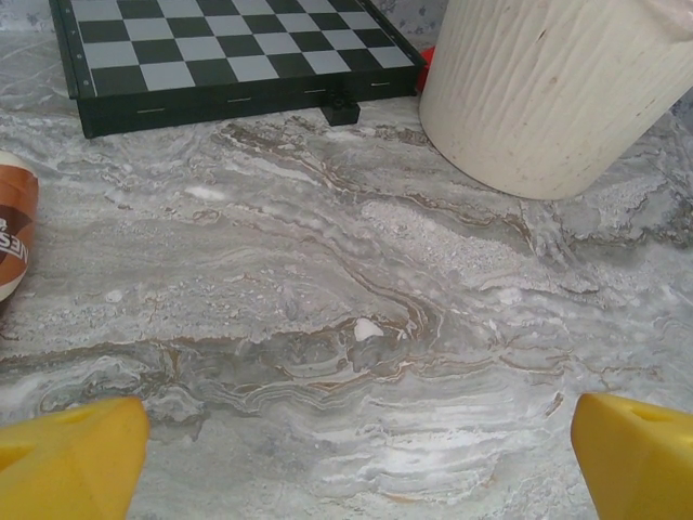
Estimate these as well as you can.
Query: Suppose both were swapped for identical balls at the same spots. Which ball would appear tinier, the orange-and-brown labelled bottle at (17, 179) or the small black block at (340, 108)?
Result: the small black block
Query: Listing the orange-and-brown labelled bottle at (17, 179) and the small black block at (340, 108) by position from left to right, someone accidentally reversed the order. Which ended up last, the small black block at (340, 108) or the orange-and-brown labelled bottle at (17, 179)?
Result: the orange-and-brown labelled bottle
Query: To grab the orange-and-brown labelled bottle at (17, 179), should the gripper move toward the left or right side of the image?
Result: left
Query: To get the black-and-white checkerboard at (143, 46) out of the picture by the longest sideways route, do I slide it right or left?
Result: right
